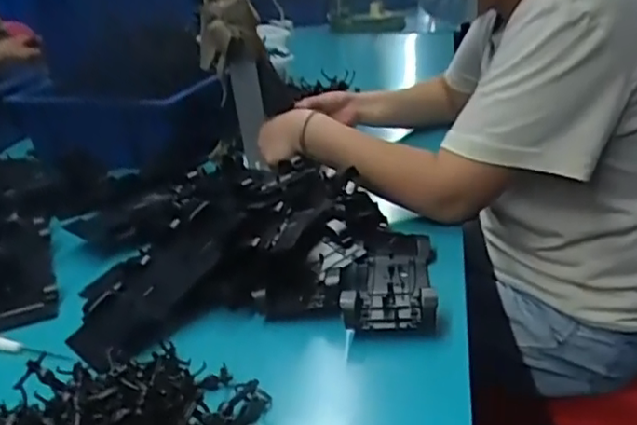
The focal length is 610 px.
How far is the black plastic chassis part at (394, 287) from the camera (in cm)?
56.9
